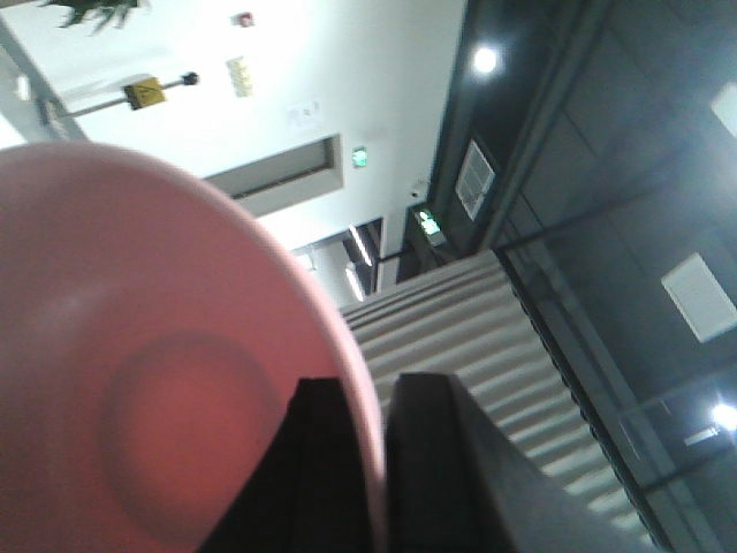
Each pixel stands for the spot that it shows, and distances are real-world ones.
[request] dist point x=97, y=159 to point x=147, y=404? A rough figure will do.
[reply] 8 cm
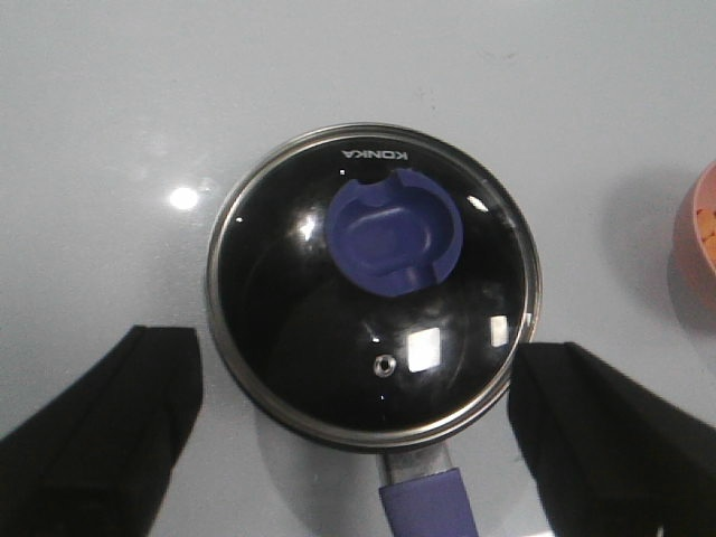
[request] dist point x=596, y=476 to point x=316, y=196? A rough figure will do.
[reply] 23 cm
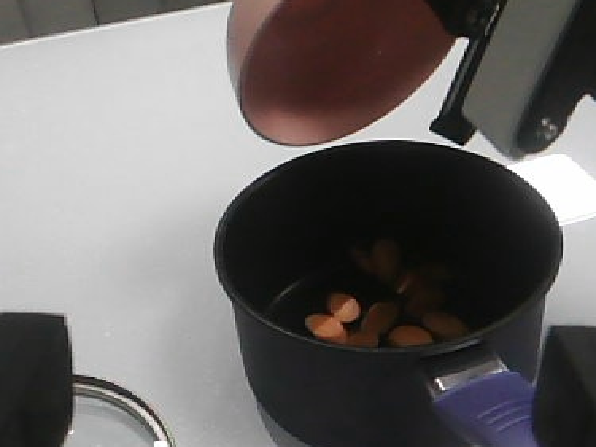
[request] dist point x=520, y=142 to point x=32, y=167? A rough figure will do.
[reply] 47 cm
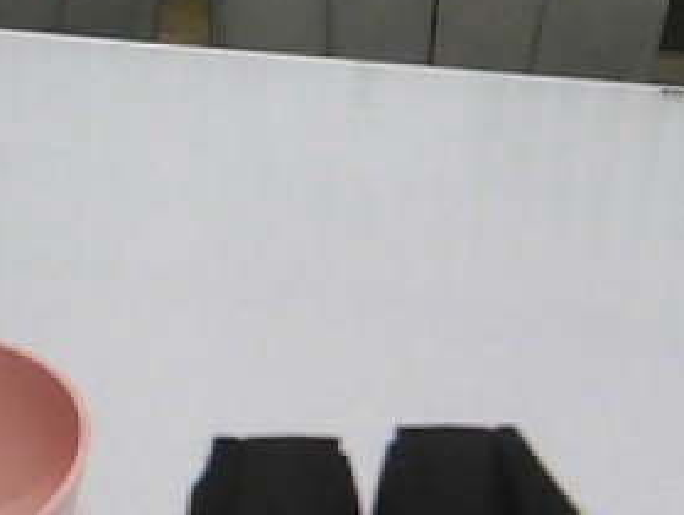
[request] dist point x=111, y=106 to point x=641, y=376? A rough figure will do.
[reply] 41 cm
